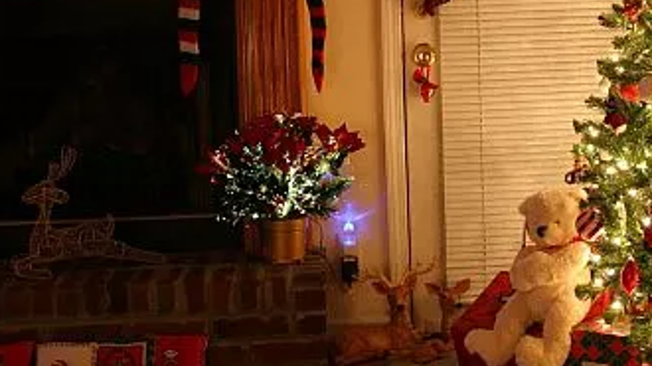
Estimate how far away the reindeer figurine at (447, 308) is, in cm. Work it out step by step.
Edges: (445, 282), (445, 341)
Actual span: about 21.2 cm
Apparent span = 341 - 282 = 59 px
Focal length: about 1290 px
Distance from the camera = focal length * actual span / apparent span = 1290 * 21.2 / 59 = 463.5 cm
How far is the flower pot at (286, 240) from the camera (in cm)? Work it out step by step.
Edges: (261, 237), (307, 237)
Actual span: about 15.3 cm
Apparent span = 307 - 261 = 46 px
Distance from the camera = focal length * actual span / apparent span = 1290 * 15.3 / 46 = 429.1 cm
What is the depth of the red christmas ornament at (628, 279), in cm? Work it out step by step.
Edges: (632, 260), (628, 294)
Actual span: about 9.9 cm
Apparent span = sqrt((632 - 628)^2 + (294 - 260)^2) = 34 px
Distance from the camera = focal length * actual span / apparent span = 1290 * 9.9 / 34 = 375.6 cm
